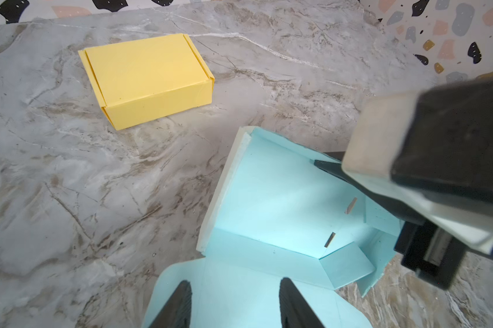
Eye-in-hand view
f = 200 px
The range from the camera to the finished yellow box is 264 mm.
The width across the finished yellow box works out to 153 mm.
